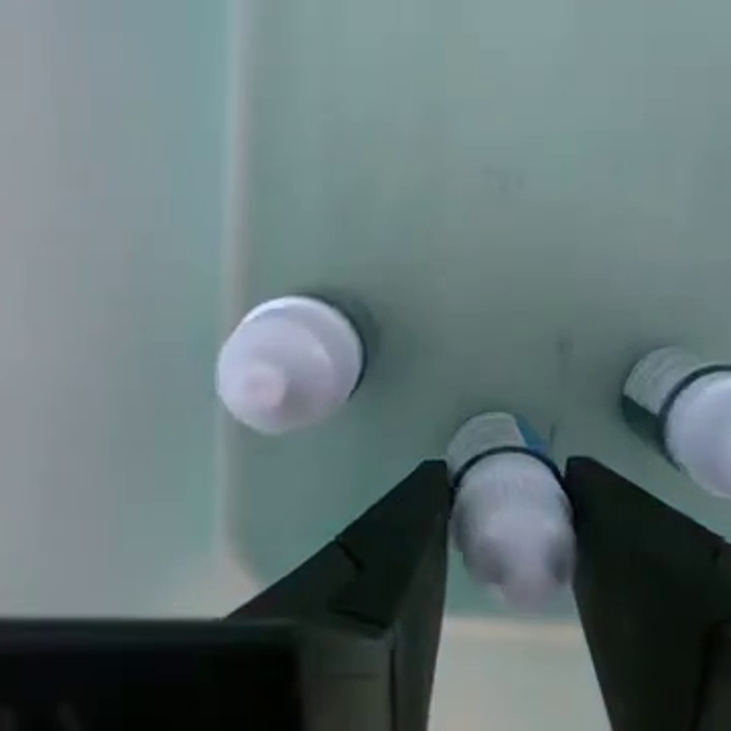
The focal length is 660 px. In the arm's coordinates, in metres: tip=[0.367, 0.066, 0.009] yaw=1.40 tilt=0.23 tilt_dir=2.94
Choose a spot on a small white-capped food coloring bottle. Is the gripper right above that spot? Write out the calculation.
Small white-capped food coloring bottle: at (506, 516)
Spot straight below the gripper: (513, 486)
Offset right in the image ~ -0.004 m
Offset up in the image ~ 0.004 m
Image right, in the arm's axes = (cos(yaw), sin(yaw)) = (cos(1.40), sin(1.40)) = (0.170, 0.985)
Image up, in the arm's axes = (-sin(yaw), cos(yaw)) = (-0.985, 0.170)
Move = offset right * image right + offset up * image up = -0.004 * (0.170, 0.985) + 0.004 * (-0.985, 0.170) = (-0.005, -0.003) m
Target = tip + move = (0.367, 0.066) + (-0.005, -0.003) = (0.362, 0.063) m
Distance to move = sqrt((-0.005)**2 + (-0.003)**2) = 0.006 m
Lined up (within 0.02 m)? 0.006 < 0.02, so yes
